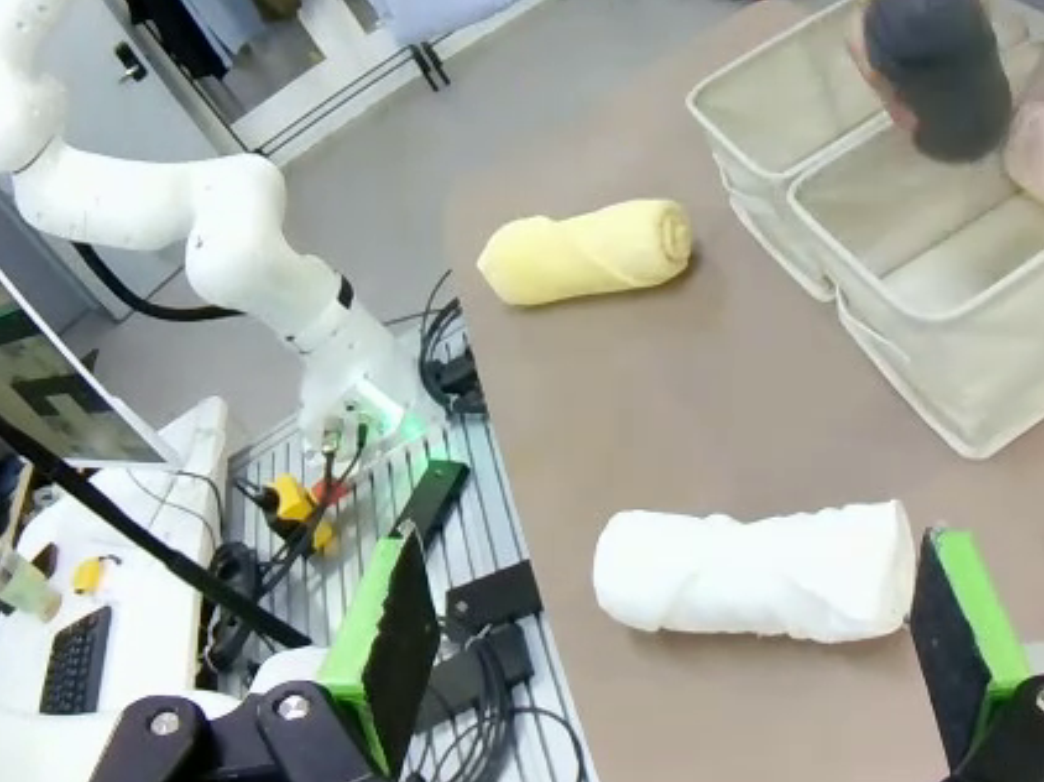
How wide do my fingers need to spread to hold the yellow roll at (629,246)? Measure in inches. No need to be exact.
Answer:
The real width of the yellow roll at (629,246) is roughly 3 in.
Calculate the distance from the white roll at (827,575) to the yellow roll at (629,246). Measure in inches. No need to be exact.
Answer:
Between the white roll at (827,575) and the yellow roll at (629,246), the distance is 17 in.
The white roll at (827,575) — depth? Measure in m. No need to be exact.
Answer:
The white roll at (827,575) appears at a camera distance of 0.52 m.
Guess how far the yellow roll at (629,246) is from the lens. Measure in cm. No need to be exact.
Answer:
The z-distance from the camera to the yellow roll at (629,246) is 87 cm.
